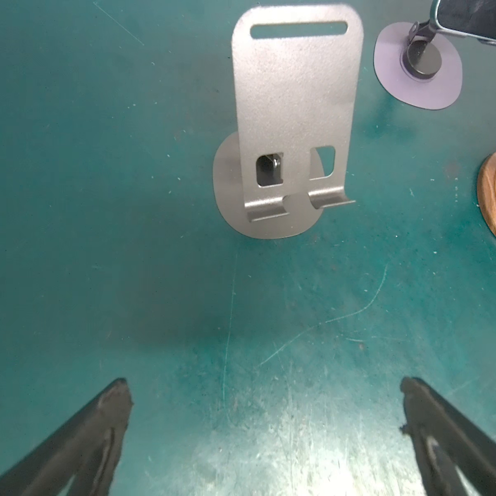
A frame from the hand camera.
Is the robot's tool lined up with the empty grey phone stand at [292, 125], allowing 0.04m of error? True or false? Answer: false
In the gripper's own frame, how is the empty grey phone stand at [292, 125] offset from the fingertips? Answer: right by 0.014m; up by 0.074m; forward by 0.079m
